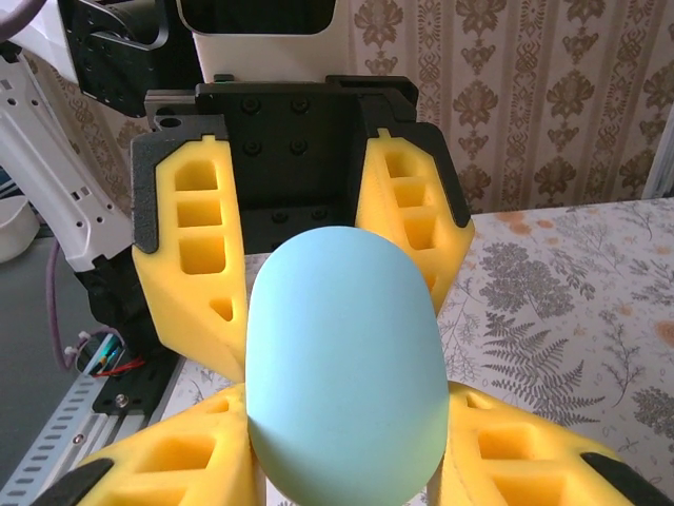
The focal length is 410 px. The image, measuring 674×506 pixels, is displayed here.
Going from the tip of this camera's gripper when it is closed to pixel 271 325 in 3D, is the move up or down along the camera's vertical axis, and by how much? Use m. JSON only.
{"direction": "up", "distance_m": 0.021}

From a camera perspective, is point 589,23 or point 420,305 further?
point 589,23

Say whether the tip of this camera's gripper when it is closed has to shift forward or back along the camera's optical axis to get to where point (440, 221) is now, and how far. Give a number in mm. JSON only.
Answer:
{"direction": "forward", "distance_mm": 20}

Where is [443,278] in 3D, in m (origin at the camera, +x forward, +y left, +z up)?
(0.107, -0.027, -0.007)

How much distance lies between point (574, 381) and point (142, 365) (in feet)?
1.535

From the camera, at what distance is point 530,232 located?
2.002ft

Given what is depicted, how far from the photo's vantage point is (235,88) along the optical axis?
5.10 inches

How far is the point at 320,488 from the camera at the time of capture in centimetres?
7.1

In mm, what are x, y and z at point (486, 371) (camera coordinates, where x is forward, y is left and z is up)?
(424, -151, -123)

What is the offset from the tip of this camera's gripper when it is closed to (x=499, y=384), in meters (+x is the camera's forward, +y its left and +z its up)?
(0.317, -0.159, -0.096)

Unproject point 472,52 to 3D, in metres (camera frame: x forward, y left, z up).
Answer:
(0.599, -0.194, 0.294)

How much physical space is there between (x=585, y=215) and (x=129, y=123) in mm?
744

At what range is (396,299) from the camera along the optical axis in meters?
0.085

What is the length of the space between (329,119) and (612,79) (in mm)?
661

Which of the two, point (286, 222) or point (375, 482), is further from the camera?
point (286, 222)

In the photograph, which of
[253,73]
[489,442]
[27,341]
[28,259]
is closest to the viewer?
[489,442]

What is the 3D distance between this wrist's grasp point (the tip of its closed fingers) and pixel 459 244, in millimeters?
52

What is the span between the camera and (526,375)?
414mm

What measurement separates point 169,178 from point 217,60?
0.172 ft

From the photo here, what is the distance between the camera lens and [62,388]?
480 millimetres

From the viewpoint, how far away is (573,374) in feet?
1.336

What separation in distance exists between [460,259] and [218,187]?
0.067m

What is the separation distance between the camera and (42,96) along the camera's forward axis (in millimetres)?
367

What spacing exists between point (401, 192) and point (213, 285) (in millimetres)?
58

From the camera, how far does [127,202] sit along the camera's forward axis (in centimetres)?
76.3

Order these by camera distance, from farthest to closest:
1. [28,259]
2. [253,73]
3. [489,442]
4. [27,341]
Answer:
[28,259]
[27,341]
[253,73]
[489,442]

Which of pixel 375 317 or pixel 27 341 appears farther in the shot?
pixel 27 341
